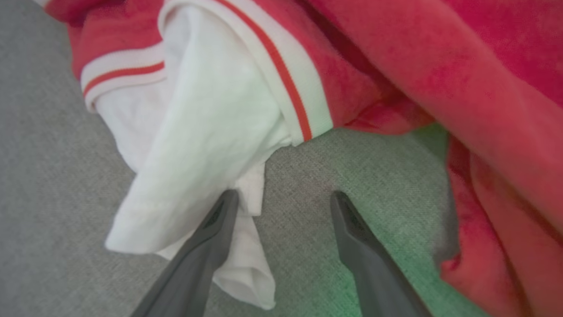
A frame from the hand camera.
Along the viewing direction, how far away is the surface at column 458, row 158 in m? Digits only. 0.109
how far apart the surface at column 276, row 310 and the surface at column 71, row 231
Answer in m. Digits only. 0.092
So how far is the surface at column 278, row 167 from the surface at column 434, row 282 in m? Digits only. 0.081
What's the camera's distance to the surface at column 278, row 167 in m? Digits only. 0.105
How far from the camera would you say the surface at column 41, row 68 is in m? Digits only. 0.113
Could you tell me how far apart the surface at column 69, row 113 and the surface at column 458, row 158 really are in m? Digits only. 0.182
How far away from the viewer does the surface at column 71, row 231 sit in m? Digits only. 0.098
